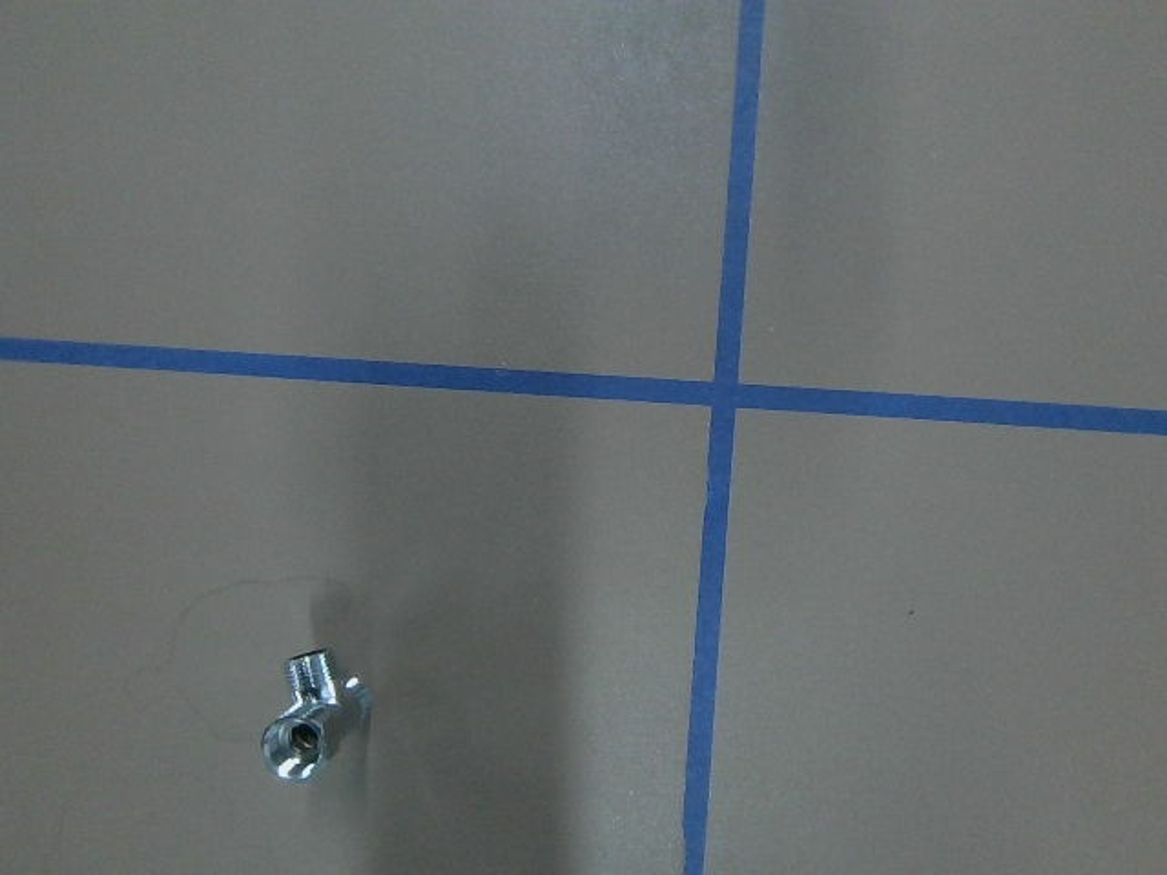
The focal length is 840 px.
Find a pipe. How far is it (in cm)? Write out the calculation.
Pixel: (312, 720)
Edges: (297, 781), (336, 666)
Apparent span = √((336 − 297)² + (781 − 666)²) = 121 px
True span ≈ 4.4 cm
Depth = focal length × true span ÷ apparent span = 840 × 4.4 ÷ 121 = 30.5 cm
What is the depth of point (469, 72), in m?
0.357
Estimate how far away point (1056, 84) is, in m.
0.340
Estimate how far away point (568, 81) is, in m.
0.354
